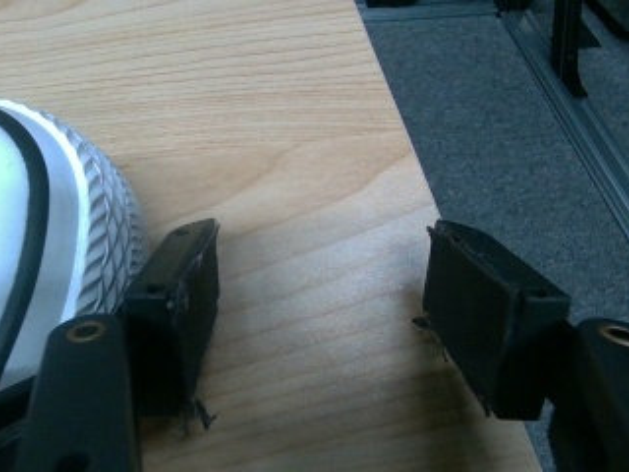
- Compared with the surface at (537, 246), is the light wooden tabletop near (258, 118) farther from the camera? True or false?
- False.
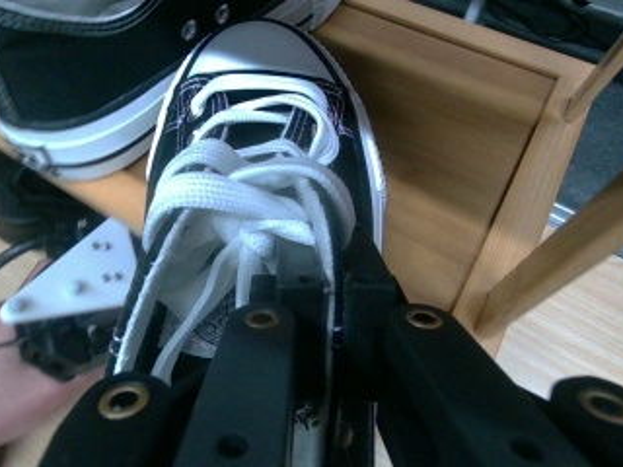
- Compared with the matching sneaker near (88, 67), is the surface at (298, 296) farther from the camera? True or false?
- False.
